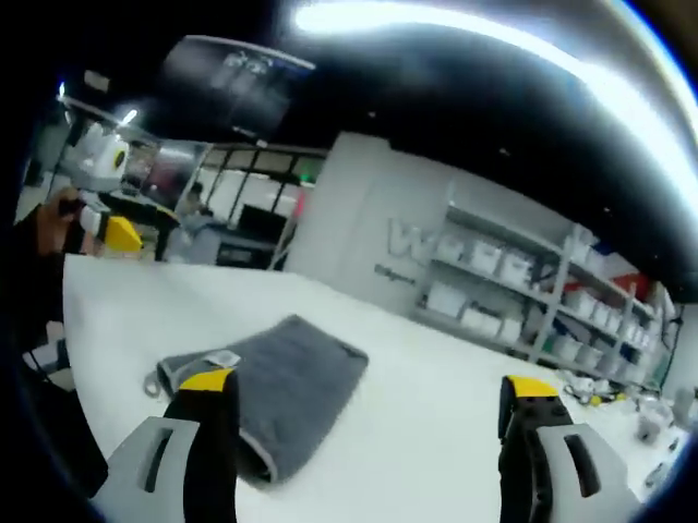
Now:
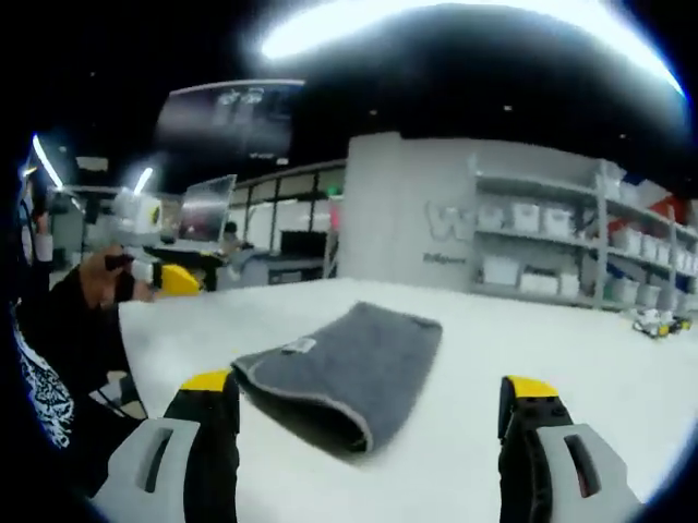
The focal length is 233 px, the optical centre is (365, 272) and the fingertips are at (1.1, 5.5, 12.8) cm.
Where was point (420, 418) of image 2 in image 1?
[327, 455]
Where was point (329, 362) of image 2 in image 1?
[250, 379]
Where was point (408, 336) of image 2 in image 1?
[333, 362]
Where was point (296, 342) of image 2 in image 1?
[220, 354]
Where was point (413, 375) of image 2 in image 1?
[328, 408]
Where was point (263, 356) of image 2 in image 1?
[190, 361]
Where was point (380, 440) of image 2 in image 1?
[284, 473]
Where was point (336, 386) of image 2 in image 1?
[251, 409]
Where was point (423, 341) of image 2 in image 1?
[346, 371]
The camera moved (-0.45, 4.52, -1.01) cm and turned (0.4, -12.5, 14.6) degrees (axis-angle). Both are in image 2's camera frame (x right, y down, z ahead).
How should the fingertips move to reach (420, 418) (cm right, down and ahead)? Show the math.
Match in image 1: (327, 455)
Lens distortion: too large to triangulate
Estimated depth ≈ 19.4 cm
Right of the camera ≈ 5.5 cm
Down from the camera ≈ 14.7 cm
Offset = (right, down, depth) - fingertips = (5.5, 14.7, 19.4) - (1.1, 5.5, 12.8) = (4.4, 9.2, 6.6) cm
Between the fingers? no
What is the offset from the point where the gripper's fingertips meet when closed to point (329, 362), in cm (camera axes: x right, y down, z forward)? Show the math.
Match in image 1: (250, 379)
Lens distortion: too large to triangulate
Estimated depth ≈ 25.0 cm
Right of the camera ≈ -4.0 cm
Down from the camera ≈ 10.3 cm
Offset = (right, down, depth) - fingertips = (-4.0, 10.3, 25.0) - (1.1, 5.5, 12.8) = (-5.1, 4.8, 12.2) cm
Between the fingers? no
